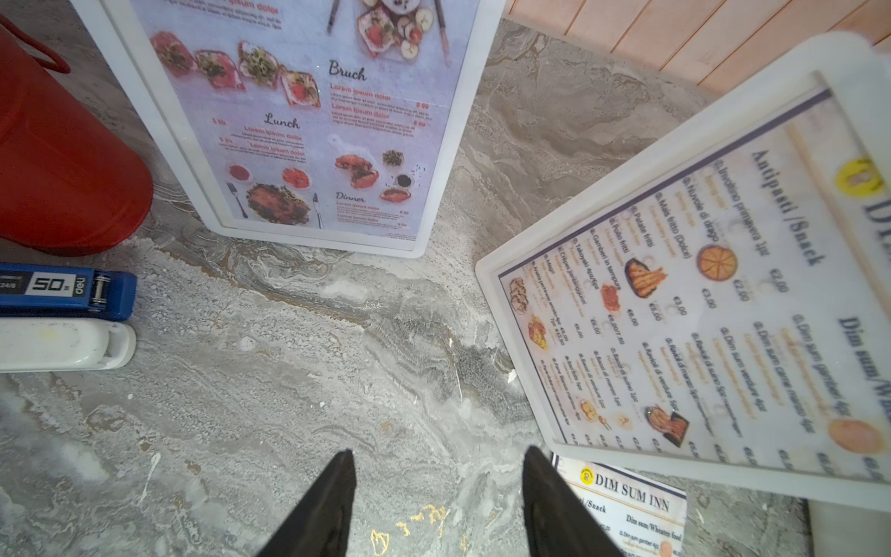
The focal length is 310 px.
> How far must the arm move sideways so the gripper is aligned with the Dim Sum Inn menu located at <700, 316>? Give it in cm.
right by 13.2
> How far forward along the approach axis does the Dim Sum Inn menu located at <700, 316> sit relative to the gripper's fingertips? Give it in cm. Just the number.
7.0
